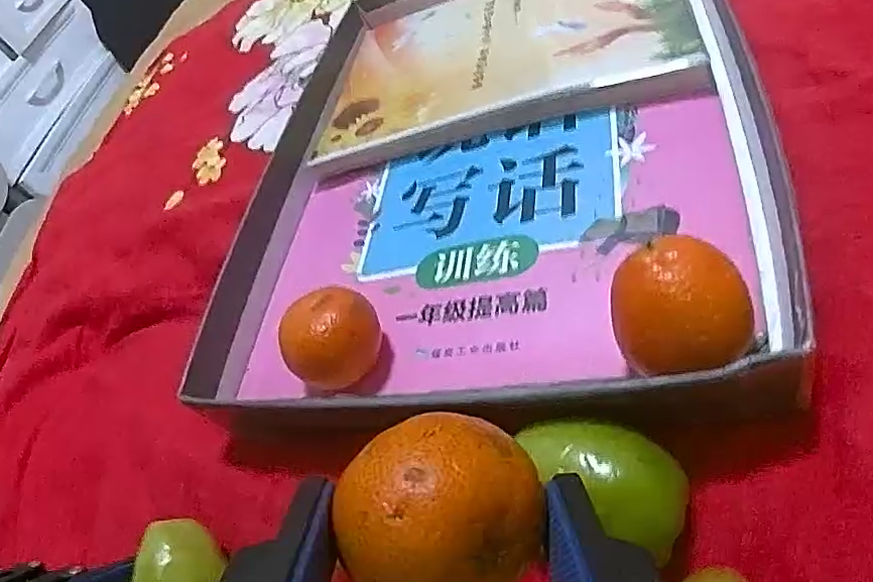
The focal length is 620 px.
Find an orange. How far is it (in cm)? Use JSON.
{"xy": [437, 506], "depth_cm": 10.2}
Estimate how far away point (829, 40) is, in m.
0.21
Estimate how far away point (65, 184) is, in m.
0.52
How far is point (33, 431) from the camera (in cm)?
33.1
